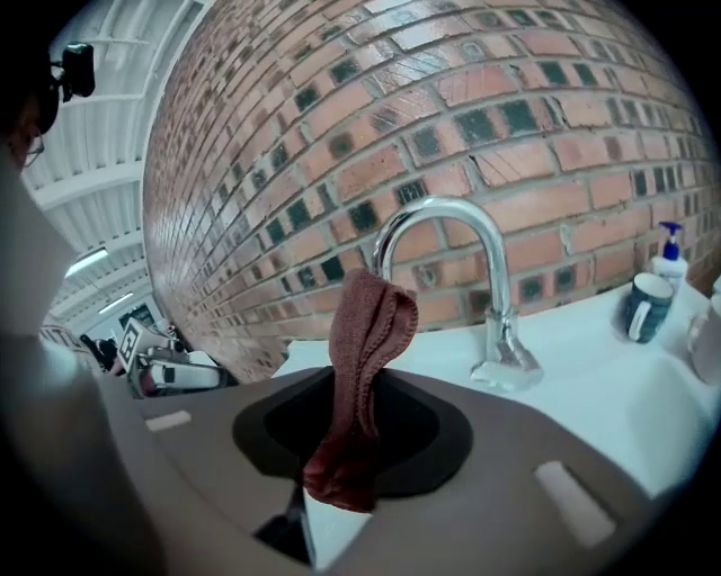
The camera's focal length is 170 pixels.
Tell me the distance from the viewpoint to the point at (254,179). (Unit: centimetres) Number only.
30.2

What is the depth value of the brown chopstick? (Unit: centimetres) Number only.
not in frame

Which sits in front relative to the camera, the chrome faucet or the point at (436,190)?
chrome faucet

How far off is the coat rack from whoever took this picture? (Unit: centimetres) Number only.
not found

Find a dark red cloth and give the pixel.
(367,349)

